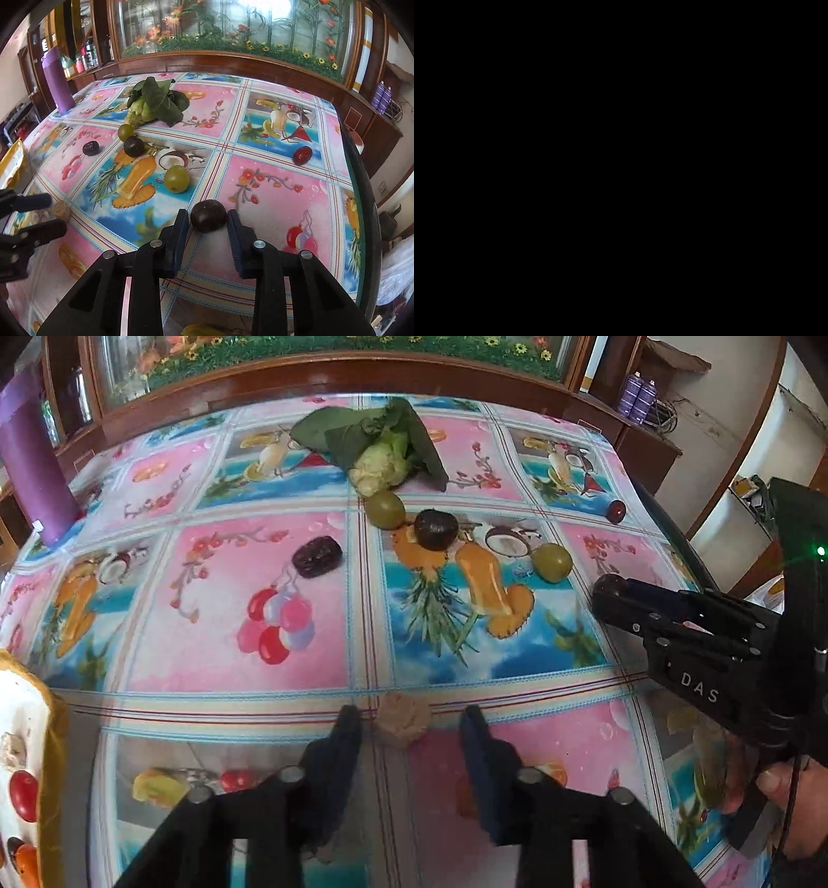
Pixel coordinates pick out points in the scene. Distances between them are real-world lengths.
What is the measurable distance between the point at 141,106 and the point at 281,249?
0.771ft

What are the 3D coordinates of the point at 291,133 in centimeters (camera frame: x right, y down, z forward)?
(12.6, -5.8, 20.4)

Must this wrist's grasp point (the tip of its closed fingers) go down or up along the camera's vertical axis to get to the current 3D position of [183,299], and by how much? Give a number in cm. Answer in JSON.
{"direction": "down", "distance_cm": 5.6}

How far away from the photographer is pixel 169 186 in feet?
0.459

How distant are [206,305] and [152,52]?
54.31 inches

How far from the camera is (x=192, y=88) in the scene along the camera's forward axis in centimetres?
26.9

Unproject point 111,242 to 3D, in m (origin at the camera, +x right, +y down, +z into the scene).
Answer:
(-0.083, 0.062, 0.113)

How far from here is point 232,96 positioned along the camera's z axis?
24.6cm

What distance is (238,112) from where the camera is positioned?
0.231 m

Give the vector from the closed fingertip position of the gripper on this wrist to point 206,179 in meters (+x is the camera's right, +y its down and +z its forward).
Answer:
(0.000, -0.030, 0.029)

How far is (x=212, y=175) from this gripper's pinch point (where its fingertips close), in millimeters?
46

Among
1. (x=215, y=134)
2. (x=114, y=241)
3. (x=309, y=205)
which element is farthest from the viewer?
(x=215, y=134)

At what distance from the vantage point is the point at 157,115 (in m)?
0.203

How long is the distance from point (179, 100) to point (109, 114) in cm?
14.7

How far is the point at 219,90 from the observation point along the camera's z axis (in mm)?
258

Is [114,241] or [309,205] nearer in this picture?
[114,241]

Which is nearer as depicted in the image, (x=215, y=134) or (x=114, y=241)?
(x=114, y=241)

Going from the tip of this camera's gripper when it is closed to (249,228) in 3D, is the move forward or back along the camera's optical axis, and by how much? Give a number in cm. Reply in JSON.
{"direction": "back", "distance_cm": 3.4}

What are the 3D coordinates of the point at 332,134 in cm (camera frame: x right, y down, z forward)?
(20.9, -6.3, 19.4)

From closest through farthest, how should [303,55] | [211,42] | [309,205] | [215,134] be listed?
[309,205]
[215,134]
[303,55]
[211,42]

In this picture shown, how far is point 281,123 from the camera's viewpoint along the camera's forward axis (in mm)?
214

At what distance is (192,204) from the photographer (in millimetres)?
140

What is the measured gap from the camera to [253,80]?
0.265m

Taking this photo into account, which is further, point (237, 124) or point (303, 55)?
point (303, 55)

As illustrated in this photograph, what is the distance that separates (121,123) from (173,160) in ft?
0.455

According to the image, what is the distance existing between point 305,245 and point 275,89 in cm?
26.4

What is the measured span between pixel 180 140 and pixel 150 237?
0.124 m
